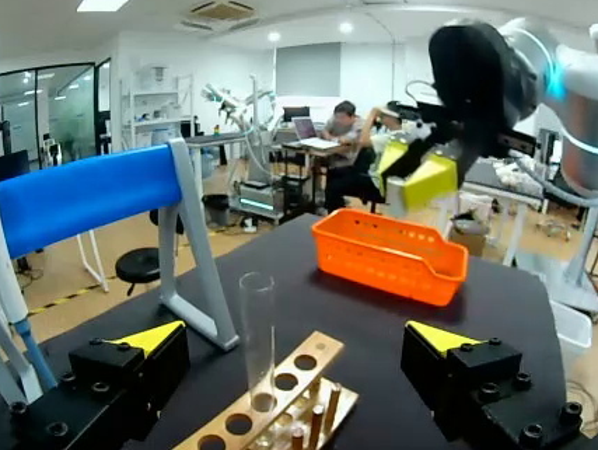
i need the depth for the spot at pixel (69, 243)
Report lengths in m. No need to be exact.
Close to 2.22 m.
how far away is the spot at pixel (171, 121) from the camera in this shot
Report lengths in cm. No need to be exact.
It's about 430 cm away.
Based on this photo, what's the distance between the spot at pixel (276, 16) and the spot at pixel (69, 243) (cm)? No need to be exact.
Roughly 410 cm in a straight line.
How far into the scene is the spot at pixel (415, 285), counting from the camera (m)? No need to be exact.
Depth: 0.48 m.
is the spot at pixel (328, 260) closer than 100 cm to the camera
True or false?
true
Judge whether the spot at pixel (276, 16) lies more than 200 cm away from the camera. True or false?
true
